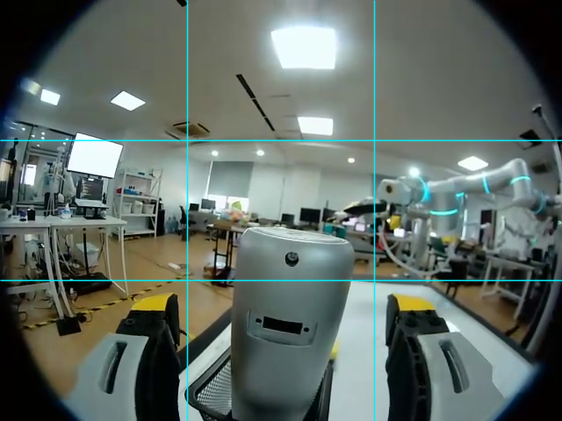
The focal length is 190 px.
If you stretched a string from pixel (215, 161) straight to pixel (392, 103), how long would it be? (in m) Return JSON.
{"result_m": 5.07}

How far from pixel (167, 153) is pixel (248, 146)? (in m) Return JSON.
{"result_m": 2.37}

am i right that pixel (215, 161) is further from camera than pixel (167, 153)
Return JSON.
{"result": true}

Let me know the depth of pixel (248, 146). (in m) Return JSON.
{"result_m": 4.20}

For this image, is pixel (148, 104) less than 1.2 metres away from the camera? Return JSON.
{"result": false}

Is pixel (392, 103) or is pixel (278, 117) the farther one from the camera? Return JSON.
{"result": "pixel (278, 117)"}

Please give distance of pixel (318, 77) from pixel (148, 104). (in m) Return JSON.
{"result_m": 2.80}

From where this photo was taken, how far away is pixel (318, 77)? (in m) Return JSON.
{"result_m": 1.75}

